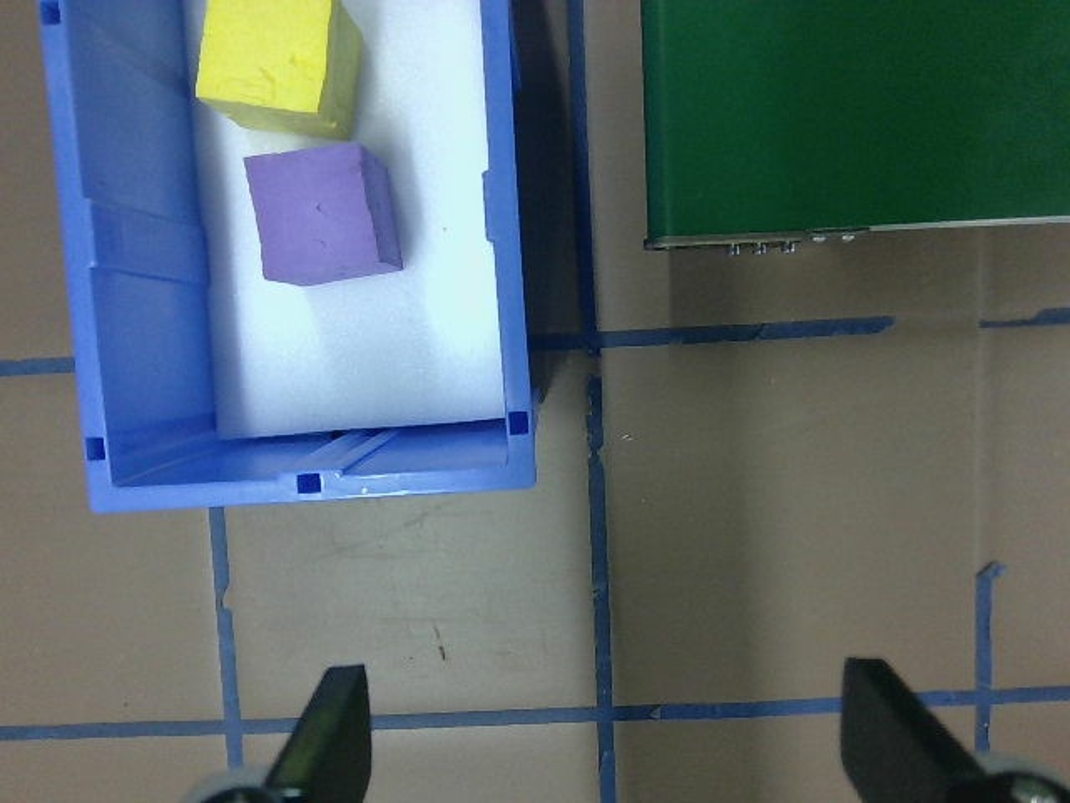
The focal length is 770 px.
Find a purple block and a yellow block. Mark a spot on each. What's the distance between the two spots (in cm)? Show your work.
Purple block: at (320, 214), depth ≈ 37.9 cm
Yellow block: at (276, 62), depth ≈ 37.4 cm
Offset in the image plane ≈ 7.5 cm
Depth offset = 37.9 - 37.4 = 0.5 cm
Distance = √(offset in the image plane² + depth offset²) = √(7.5² + 0.5²) = 7.5 cm
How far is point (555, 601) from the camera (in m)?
0.490
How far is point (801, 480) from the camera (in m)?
0.478
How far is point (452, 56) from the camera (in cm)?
43.0
